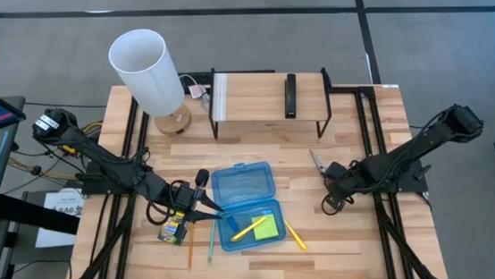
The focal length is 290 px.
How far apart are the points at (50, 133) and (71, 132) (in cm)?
7.1
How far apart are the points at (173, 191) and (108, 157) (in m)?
0.18
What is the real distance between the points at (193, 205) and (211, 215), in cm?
5.6
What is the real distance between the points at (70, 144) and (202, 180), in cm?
32.6
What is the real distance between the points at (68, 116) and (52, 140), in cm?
6.8
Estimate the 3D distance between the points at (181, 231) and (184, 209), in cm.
5.2
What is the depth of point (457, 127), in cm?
71.8
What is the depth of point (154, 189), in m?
0.66
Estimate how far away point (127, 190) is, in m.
0.72
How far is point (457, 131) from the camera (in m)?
0.72
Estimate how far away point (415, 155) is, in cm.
71.4
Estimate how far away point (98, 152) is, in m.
0.71
